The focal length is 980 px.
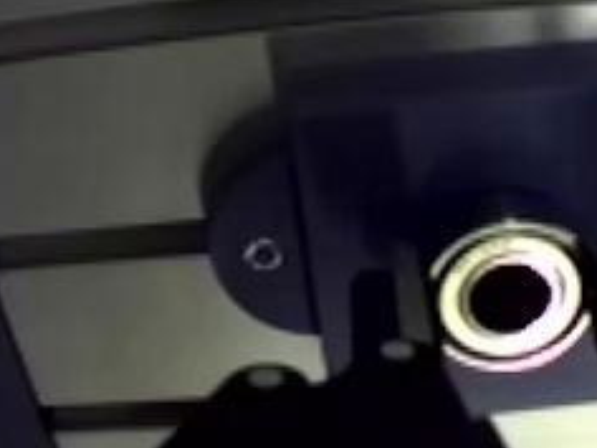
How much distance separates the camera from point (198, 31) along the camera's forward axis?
195 mm

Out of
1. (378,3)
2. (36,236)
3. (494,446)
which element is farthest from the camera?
(36,236)

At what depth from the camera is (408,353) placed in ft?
0.44

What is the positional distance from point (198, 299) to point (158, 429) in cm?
4.3

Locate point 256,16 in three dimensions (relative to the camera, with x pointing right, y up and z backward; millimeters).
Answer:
(-9, 42, -195)

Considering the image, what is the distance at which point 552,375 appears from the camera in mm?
200

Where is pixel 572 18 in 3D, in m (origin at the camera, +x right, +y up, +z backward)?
(0.055, 0.041, -0.188)

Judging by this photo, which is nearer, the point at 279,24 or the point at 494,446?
the point at 494,446

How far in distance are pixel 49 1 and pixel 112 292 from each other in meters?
0.07

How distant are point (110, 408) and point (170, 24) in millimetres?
104

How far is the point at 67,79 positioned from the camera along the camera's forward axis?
0.20 metres

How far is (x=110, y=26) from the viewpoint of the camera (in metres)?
0.20

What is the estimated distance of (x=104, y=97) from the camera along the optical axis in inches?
7.88

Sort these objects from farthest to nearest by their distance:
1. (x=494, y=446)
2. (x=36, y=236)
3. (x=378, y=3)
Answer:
(x=36, y=236)
(x=378, y=3)
(x=494, y=446)

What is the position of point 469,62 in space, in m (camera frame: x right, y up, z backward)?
(0.033, 0.031, -0.184)

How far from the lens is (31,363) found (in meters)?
0.23

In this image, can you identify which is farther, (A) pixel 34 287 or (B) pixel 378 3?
(A) pixel 34 287

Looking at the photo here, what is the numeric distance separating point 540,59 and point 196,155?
0.07m

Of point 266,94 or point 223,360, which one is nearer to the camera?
point 266,94

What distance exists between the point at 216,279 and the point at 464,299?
65 millimetres

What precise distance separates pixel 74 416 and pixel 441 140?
0.423 feet

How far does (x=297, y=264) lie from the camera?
0.21 meters

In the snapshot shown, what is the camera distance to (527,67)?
17.9 cm
